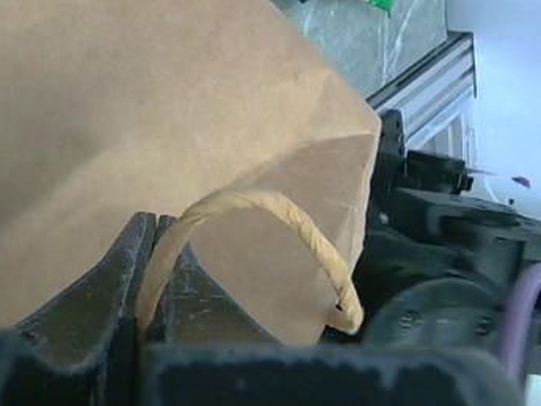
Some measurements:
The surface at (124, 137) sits 18cm from the camera.
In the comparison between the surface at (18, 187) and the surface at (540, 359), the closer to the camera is the surface at (18, 187).
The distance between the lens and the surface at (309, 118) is 21cm.
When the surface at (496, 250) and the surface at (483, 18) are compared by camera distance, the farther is the surface at (483, 18).
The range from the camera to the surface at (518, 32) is 79cm.
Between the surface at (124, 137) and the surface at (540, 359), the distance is 22cm.
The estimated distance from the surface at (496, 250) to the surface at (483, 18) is 60cm.
